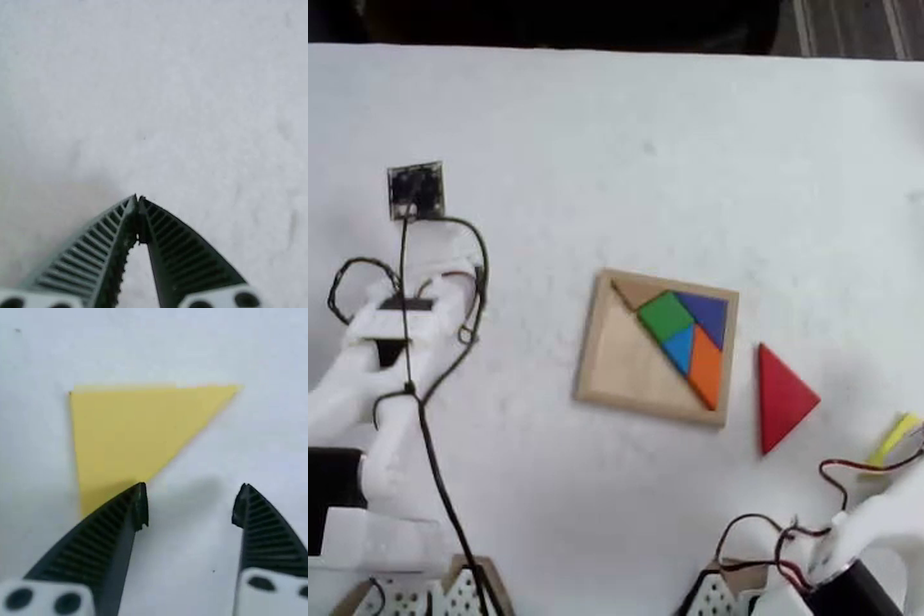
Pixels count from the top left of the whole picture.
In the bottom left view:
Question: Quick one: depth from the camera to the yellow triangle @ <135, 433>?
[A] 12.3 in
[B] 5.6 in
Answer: B

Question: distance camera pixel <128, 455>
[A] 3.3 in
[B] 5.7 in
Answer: B

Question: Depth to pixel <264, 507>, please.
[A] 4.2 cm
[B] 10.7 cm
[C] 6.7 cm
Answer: B

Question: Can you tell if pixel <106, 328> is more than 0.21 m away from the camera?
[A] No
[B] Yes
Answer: A

